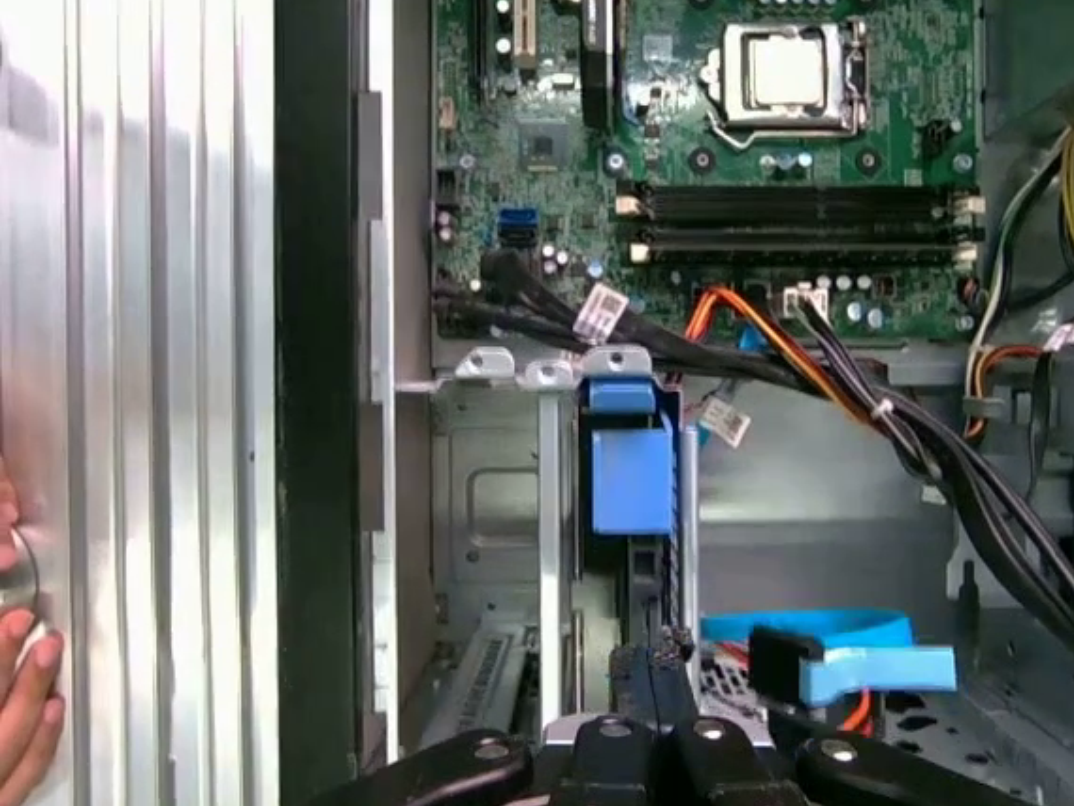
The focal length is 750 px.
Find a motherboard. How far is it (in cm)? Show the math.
Position in the image: (684, 108)
Opposite edges: (434, 132), (976, 132)
Size in pixels = 976 − 434 = 542 px
Real size ≈ 24.5 cm
Distance = focal length × real size / size in pixels = 750 × 24.5 / 542 = 33.9 cm
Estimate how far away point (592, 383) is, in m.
0.193
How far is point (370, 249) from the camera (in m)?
0.181
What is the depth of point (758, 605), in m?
0.351
